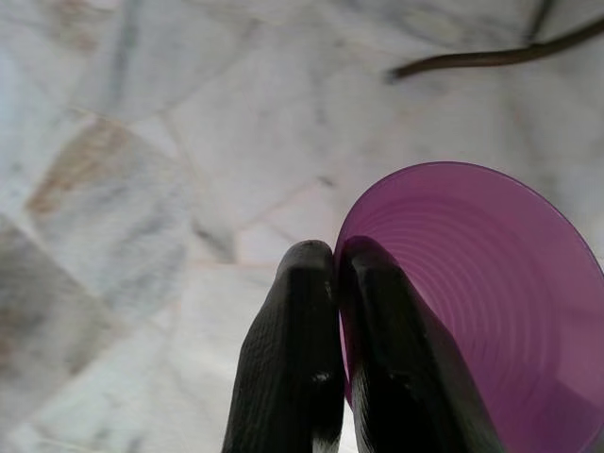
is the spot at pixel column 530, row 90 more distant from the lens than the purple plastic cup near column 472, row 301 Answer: Yes
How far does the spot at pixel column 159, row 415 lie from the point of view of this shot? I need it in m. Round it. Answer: The spot at pixel column 159, row 415 sits about 0.75 metres away.
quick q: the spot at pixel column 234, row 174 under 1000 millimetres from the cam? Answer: Yes
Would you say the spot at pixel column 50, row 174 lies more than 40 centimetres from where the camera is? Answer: Yes
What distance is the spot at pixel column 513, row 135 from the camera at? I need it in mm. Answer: Roughly 768 millimetres from the viewpoint.
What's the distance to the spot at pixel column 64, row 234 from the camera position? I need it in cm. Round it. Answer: The spot at pixel column 64, row 234 sits about 85 centimetres away.
